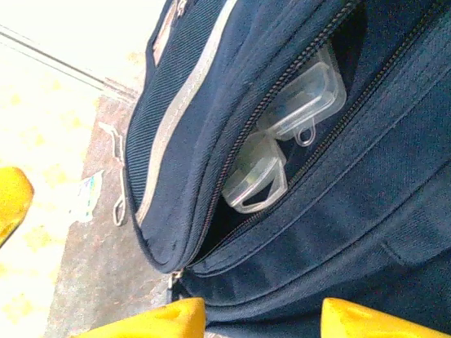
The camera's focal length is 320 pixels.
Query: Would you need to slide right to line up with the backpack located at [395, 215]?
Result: yes
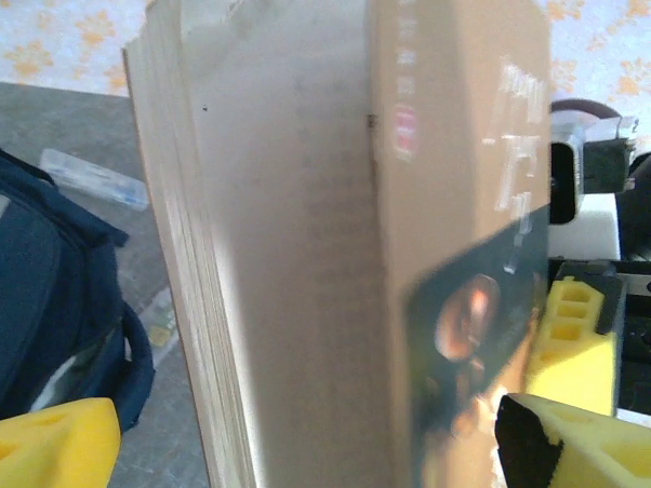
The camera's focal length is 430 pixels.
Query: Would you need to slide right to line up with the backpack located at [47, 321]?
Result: no
